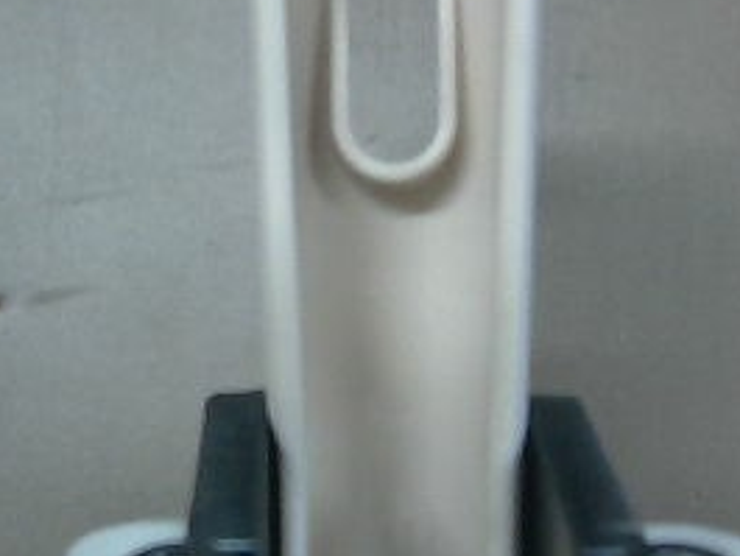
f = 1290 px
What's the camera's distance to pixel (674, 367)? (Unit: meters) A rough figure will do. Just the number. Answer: 0.23
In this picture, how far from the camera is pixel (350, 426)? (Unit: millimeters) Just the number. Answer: 162
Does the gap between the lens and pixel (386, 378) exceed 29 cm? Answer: no
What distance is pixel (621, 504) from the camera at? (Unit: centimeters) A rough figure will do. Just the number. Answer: 13
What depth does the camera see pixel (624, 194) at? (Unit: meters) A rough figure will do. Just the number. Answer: 0.23
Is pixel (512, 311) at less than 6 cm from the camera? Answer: no
